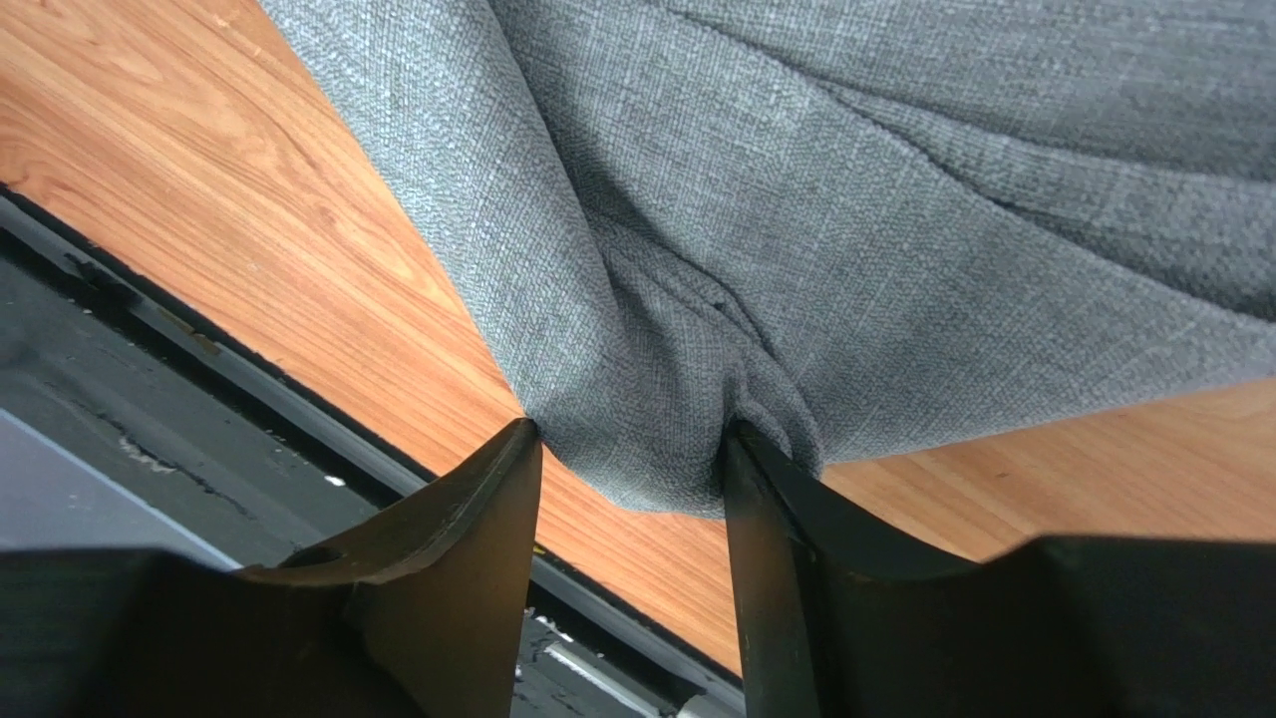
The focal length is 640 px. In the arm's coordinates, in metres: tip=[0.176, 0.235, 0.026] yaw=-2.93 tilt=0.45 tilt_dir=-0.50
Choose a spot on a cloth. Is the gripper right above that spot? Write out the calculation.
Cloth: pixel (874, 225)
Where the gripper would land: (627, 430)
Offset right in the picture ~ 0.044 m
Offset up in the picture ~ 0.053 m
Picture right, in the arm's axes = (cos(yaw), sin(yaw)) = (cos(-2.93), sin(-2.93)) = (-0.978, -0.210)
Picture up, in the arm's axes = (-sin(yaw), cos(yaw)) = (0.210, -0.978)
Move = offset right * picture right + offset up * picture up = 0.044 * (-0.978, -0.210) + 0.053 * (0.210, -0.978) = (-0.032, -0.061) m
Target = tip + move = (0.176, 0.235) + (-0.032, -0.061) = (0.144, 0.174) m
Length of the move = sqrt((-0.032)**2 + (-0.061)**2) = 0.069 m
Lined up (within 0.02 m)? 0.069 >= 0.02, so no
